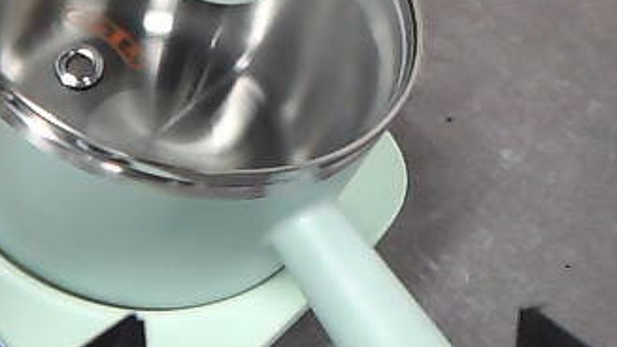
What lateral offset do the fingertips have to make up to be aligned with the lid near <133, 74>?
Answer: Left: 7.3 cm
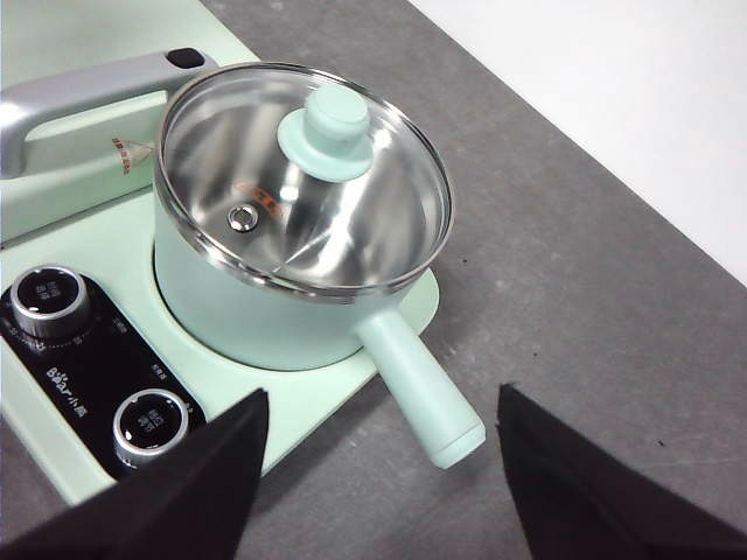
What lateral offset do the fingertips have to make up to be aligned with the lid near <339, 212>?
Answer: Left: 2.7 cm
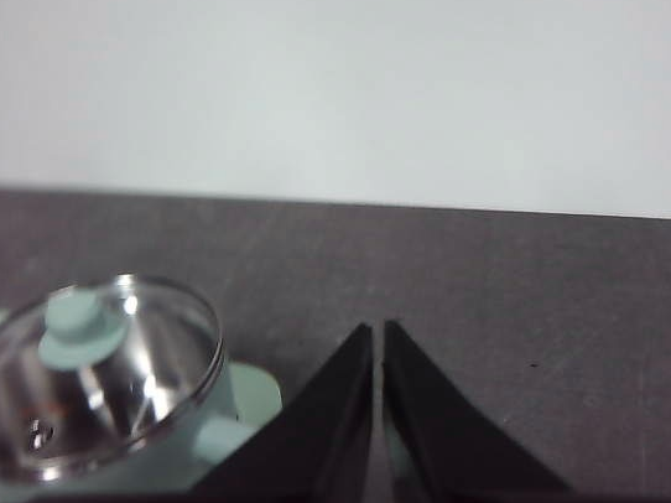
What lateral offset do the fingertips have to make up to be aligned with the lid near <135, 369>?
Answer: Left: 16.1 cm
